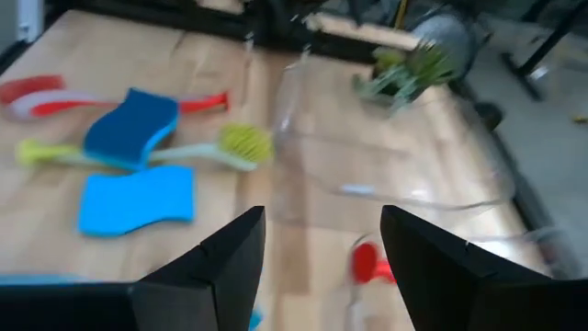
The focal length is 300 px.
### Gust hitting the lighter blue sponge at (143, 198) on its outward-facing side: would it move left or right in the photo?
right

### From the camera's view, if a tape measure were pulled out from the dark blue sponge at (125, 134) to reach the gripper, which way would it extend, left or right?
right

### Measuring x from the photo's centre, increasing to the right, is the dark blue sponge at (125, 134)'s horizontal error negative or positive?
negative

